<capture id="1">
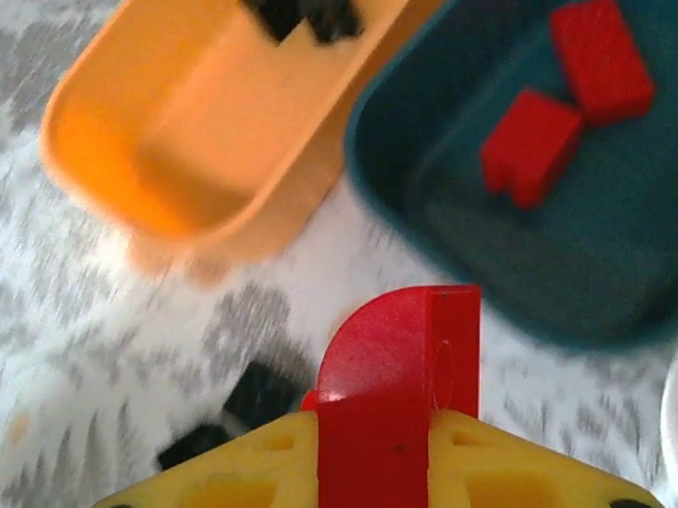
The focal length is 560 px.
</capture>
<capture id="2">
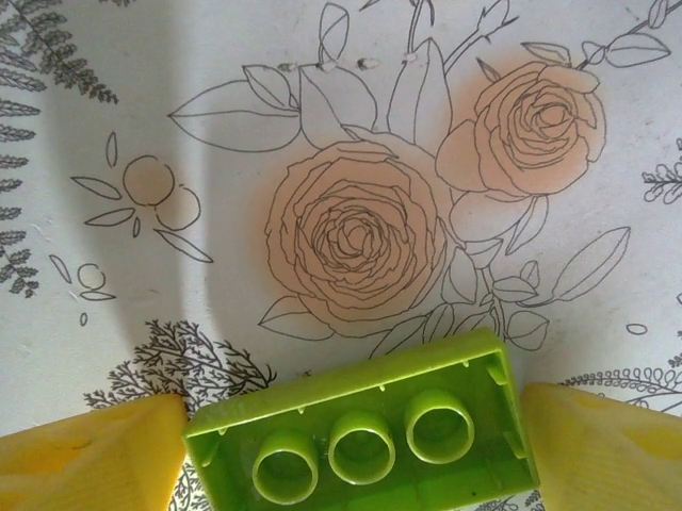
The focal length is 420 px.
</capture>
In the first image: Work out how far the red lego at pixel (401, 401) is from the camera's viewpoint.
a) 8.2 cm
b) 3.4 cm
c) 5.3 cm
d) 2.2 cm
a) 8.2 cm
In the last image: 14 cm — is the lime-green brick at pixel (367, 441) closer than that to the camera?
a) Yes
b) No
a) Yes
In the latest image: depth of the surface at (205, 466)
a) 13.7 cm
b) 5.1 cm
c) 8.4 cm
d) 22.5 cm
c) 8.4 cm
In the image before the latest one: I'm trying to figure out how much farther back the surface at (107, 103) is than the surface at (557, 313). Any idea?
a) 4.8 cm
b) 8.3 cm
b) 8.3 cm
